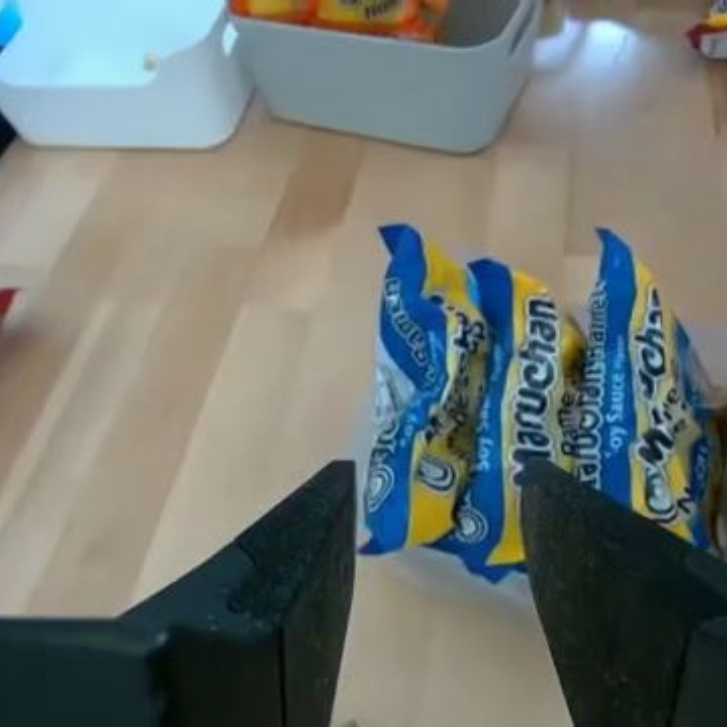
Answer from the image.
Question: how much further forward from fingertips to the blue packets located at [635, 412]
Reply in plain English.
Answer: Something like 0.106 metres.

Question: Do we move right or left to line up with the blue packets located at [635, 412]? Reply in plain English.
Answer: The blue packets located at [635, 412]? right.

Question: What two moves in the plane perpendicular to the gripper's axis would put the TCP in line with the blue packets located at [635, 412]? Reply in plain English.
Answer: It's 0.077 metres right and 0.034 metres down in the gripper's frame.

